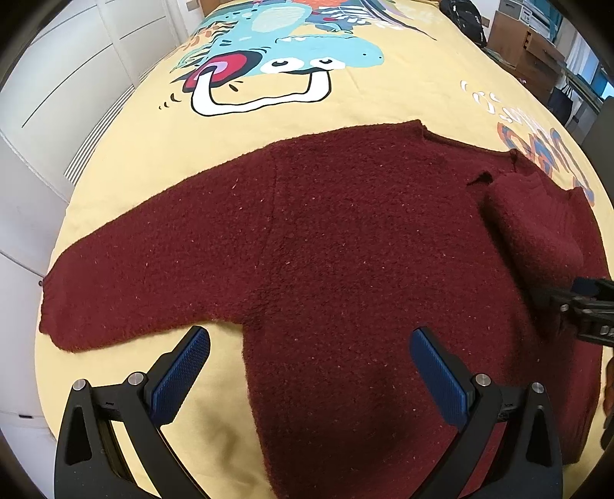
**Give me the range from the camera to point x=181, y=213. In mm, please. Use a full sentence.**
The camera depth at point x=181, y=213 is 218 millimeters.

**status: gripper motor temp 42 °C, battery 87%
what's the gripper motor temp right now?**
The gripper motor is at 42 °C.

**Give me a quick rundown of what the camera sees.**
A dark maroon fuzzy garment is spread out on a pale yellow cloth that has cartoon artwork printed on it. Two black gripper fingers with blue pads reach in from the bottom, and another dark gripper-like part is at the right edge. There are white panels on the left and some room clutter in the top right.

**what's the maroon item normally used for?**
Wearing as clothing

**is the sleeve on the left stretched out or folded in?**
Stretched out

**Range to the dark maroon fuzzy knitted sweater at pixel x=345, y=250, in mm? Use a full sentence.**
The dark maroon fuzzy knitted sweater at pixel x=345, y=250 lies at roughly 195 millimeters from the camera.

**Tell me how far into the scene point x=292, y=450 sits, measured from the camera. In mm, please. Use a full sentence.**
Point x=292, y=450 appears at a camera distance of 143 millimeters.

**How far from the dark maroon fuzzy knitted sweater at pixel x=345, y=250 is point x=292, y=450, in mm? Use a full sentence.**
As the crow flies, point x=292, y=450 to the dark maroon fuzzy knitted sweater at pixel x=345, y=250 is 172 millimeters.

